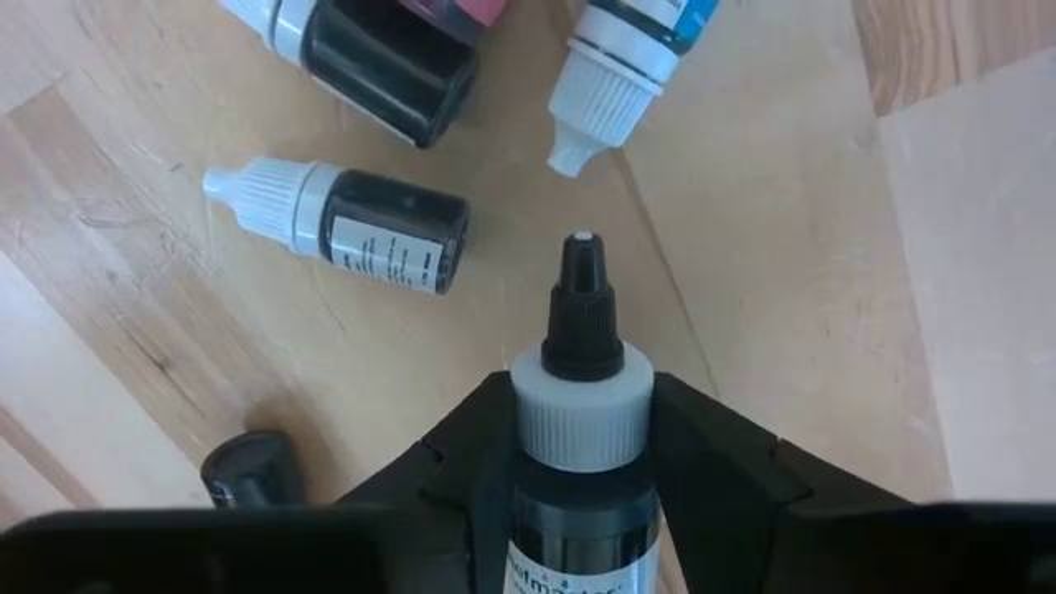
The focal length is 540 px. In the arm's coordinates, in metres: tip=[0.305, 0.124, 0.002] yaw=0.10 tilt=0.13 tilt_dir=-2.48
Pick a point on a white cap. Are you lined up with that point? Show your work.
White cap: pixel (276, 192)
Where the gripper would land: (581, 391)
Offset right in the picture: about -0.055 m
Offset up in the picture: about 0.040 m
Picture right, in the arm's axes = (cos(yaw), sin(yaw)) = (cos(0.10), sin(0.10)) = (0.995, 0.100)
Picture up, in the arm's axes = (-sin(yaw), cos(yaw)) = (-0.100, 0.995)
Move = offset right * picture right + offset up * picture up = -0.055 * (0.995, 0.100) + 0.040 * (-0.100, 0.995) = (-0.059, 0.034) m
Target = tip + move = (0.305, 0.124) + (-0.059, 0.034) = (0.246, 0.158) m
Distance to move = sqrt((-0.059)^2 + 0.034^2) = 0.068 m
Lined up (within 0.02 m)? 0.068 >= 0.02, so no
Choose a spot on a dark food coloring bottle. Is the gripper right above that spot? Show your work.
Dark food coloring bottle: pixel (584, 492)
Where the gripper would land: (581, 391)
Offset right in the picture: about 0.002 m
Offset up in the picture: about -0.009 m
Picture right, in the arm's axes = (cos(yaw), sin(yaw)) = (cos(0.10), sin(0.10)) = (0.995, 0.100)
Picture up, in the arm's axes = (-sin(yaw), cos(yaw)) = (-0.100, 0.995)
Move = offset right * picture right + offset up * picture up = 0.002 * (0.995, 0.100) + (-0.009) * (-0.100, 0.995) = (0.003, -0.009) m
Target = tip + move = (0.305, 0.124) + (0.003, -0.009) = (0.308, 0.115) m
Distance to move = sqrt(0.003^2 + (-0.009)^2) = 0.009 m
Lined up (within 0.02 m)? 0.009 < 0.02, so yes
